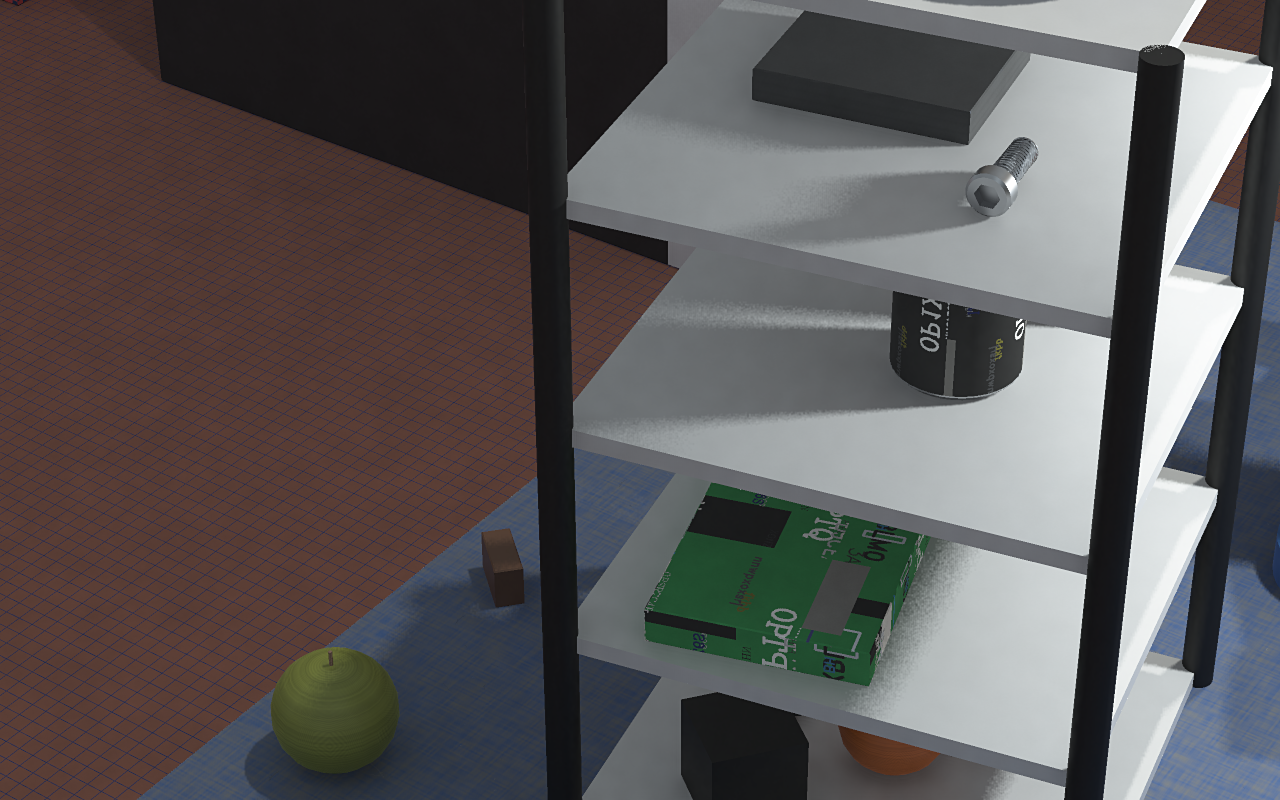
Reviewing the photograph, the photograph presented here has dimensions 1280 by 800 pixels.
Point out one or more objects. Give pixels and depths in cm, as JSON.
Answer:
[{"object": "box", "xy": [886, 76], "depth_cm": 158.2}]

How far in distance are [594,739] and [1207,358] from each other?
0.462m

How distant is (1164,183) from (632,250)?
2176mm

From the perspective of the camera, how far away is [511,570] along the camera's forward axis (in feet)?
6.361

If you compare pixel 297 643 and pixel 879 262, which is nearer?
pixel 879 262

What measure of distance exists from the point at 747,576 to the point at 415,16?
197.4cm

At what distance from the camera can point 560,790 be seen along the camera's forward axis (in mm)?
1738

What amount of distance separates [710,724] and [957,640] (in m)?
0.166

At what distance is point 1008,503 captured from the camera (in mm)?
1541

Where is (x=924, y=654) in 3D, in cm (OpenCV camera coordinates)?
(16.1, 14.4, 166.6)

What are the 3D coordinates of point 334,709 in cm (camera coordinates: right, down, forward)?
(-18.4, 18.7, 177.5)

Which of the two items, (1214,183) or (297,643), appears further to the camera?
(297,643)

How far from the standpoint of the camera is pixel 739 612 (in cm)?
166.0

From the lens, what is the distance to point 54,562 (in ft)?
9.956

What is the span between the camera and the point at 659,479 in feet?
6.799

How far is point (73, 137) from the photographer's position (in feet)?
12.365

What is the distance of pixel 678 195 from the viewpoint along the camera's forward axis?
4.984 ft

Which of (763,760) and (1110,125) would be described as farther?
(763,760)
